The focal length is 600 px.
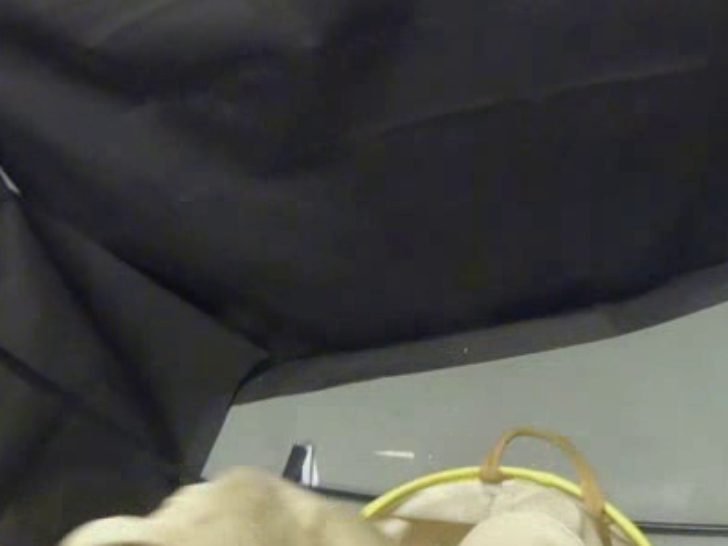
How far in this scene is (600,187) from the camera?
85.0 cm

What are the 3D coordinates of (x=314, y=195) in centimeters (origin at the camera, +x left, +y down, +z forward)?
(7.9, -13.7, 90.0)

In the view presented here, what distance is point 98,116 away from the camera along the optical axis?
81.1 cm

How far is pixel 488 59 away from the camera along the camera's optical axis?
28.83 inches

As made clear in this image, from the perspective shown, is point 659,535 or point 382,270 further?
point 382,270

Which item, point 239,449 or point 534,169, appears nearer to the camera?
point 534,169

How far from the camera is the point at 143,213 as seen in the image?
0.932m

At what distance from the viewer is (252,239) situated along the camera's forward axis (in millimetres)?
963

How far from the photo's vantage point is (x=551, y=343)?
1.011 metres

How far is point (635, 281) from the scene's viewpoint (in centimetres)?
97.2

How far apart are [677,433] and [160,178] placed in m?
0.942

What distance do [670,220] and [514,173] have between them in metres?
0.285

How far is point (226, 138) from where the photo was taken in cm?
83.6

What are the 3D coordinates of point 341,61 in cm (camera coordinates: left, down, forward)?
(4.1, -32.7, 75.1)

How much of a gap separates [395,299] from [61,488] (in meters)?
0.812

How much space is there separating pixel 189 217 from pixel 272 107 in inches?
10.08

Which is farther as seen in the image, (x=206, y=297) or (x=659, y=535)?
(x=206, y=297)

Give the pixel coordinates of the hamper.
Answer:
(437,488)
